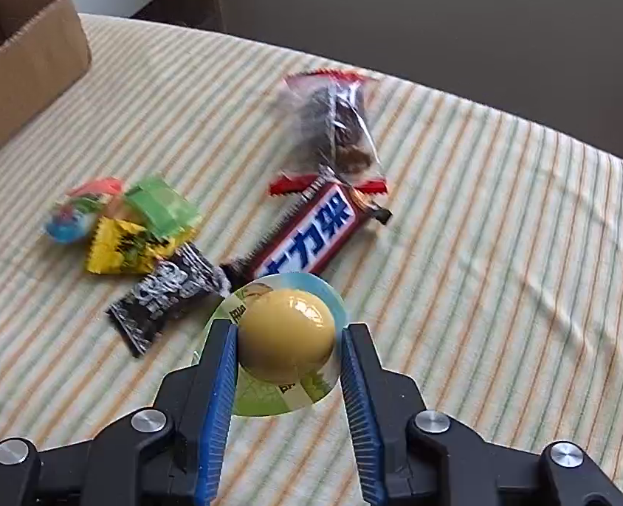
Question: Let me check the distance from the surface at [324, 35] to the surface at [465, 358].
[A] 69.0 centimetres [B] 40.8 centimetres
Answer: A

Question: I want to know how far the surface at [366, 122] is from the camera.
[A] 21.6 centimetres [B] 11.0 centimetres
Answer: A

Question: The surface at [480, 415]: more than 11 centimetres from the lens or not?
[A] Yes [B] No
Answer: A

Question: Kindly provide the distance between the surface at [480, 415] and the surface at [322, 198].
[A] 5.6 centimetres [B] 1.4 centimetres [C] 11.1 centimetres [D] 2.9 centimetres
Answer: C

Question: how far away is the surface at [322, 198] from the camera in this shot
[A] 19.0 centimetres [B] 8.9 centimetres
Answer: A

